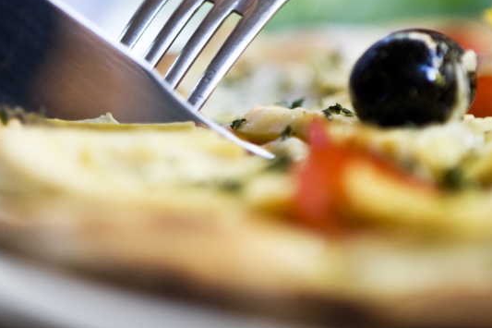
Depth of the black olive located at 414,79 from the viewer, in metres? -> 0.243 metres
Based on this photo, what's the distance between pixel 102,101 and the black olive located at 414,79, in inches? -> 2.2 inches
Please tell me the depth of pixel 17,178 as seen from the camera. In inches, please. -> 7.9 inches
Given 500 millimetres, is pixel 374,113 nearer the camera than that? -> yes
